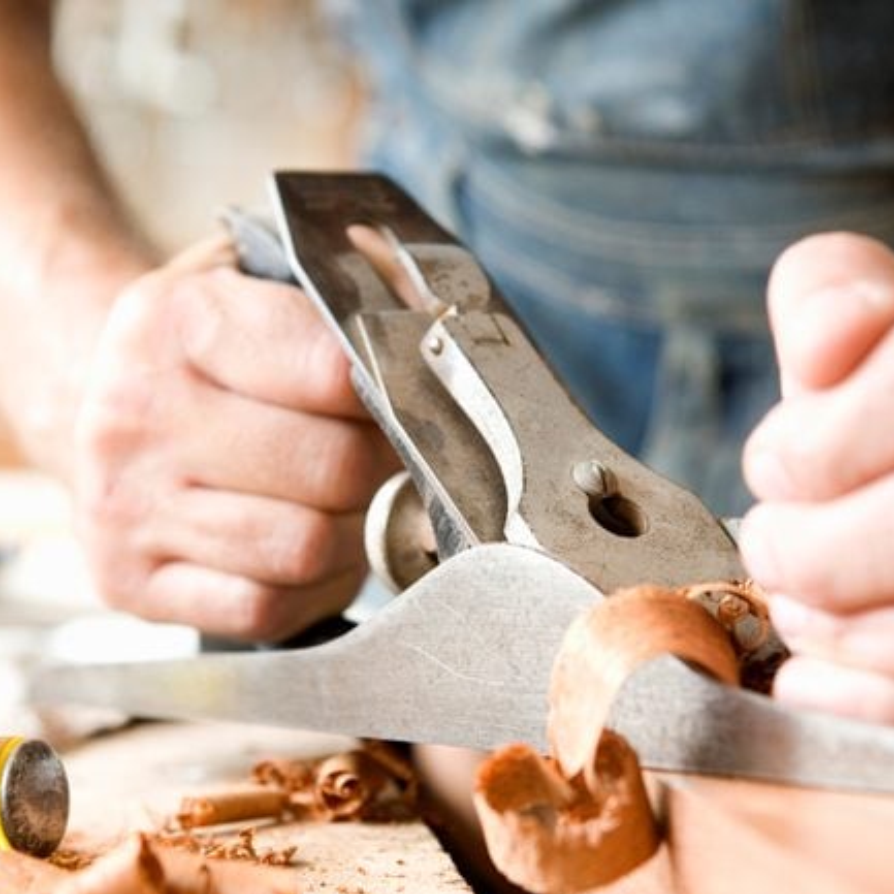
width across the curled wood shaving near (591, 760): 4 cm
